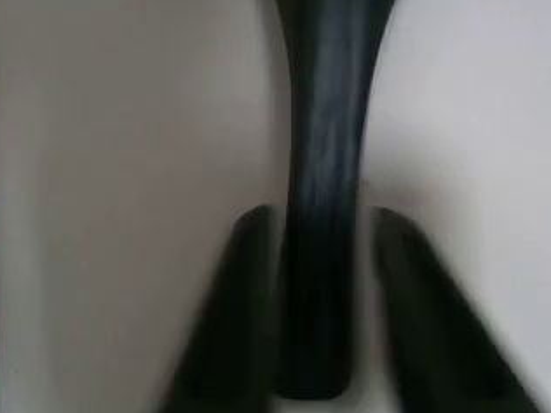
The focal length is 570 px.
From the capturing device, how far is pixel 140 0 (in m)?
0.16

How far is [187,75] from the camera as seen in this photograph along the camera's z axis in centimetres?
15.6

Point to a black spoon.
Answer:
(321, 84)

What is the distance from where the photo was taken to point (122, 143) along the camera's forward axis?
0.16m

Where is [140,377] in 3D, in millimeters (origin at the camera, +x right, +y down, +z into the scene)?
(-37, 46, 153)

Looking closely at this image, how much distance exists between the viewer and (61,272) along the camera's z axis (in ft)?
0.50

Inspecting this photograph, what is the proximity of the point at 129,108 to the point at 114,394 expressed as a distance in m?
0.08

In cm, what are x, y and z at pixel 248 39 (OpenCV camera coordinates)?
(-0.7, -4.5, 15.6)

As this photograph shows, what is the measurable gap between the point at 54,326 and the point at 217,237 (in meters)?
0.05

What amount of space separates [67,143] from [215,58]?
4.6 cm

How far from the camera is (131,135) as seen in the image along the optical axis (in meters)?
0.16

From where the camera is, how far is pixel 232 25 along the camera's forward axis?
155mm

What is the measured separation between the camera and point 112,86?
157mm

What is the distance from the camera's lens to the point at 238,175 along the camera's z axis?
15.6 centimetres

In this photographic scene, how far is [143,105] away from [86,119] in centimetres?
1.6
